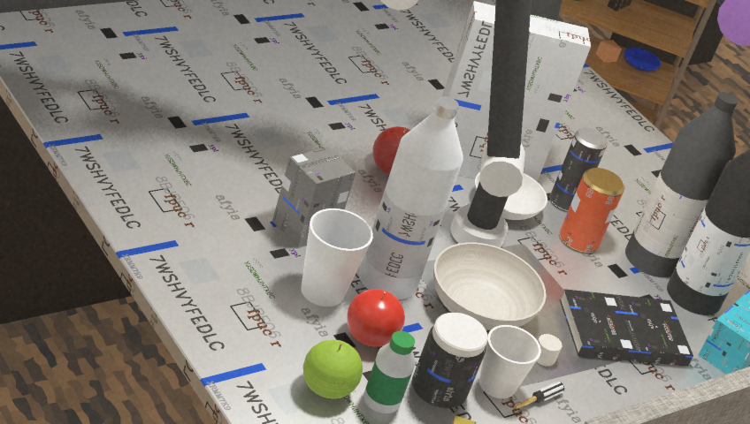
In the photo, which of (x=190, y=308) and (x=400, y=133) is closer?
(x=190, y=308)

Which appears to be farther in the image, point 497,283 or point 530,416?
point 497,283

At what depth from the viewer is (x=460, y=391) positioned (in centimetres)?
191.0

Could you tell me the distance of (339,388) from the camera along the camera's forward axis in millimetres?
1853

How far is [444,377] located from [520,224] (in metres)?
0.472

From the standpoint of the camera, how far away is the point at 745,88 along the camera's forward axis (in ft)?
14.436

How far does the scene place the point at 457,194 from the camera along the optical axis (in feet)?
7.610

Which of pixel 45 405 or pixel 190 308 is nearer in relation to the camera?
pixel 190 308

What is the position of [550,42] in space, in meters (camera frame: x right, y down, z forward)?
(0.264, -0.255, 2.210)

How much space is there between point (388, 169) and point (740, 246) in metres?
0.543

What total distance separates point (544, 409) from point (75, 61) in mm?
942

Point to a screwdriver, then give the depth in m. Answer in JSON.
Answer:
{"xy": [543, 394], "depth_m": 1.977}

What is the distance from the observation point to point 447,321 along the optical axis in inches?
74.74

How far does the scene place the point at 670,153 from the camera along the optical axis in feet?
7.198

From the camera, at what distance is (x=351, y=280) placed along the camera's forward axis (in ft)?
6.622

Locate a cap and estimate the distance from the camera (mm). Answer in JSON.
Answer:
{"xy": [548, 349], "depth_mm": 2030}

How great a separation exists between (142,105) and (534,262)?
65.5cm

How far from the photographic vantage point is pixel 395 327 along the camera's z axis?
1.955 meters

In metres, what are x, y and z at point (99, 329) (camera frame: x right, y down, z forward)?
(-0.547, 0.234, 2.921)
